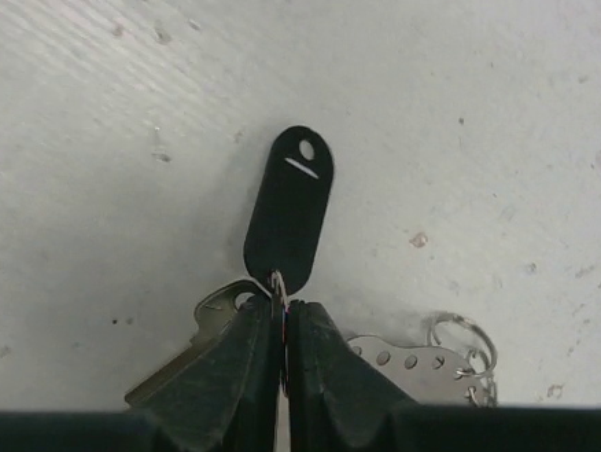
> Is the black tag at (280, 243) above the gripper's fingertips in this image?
yes
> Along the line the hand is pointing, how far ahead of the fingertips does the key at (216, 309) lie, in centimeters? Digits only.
1.1
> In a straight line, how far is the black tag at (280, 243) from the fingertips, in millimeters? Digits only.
26
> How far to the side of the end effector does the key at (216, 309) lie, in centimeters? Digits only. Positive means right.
-1.9
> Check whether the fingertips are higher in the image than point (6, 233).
no
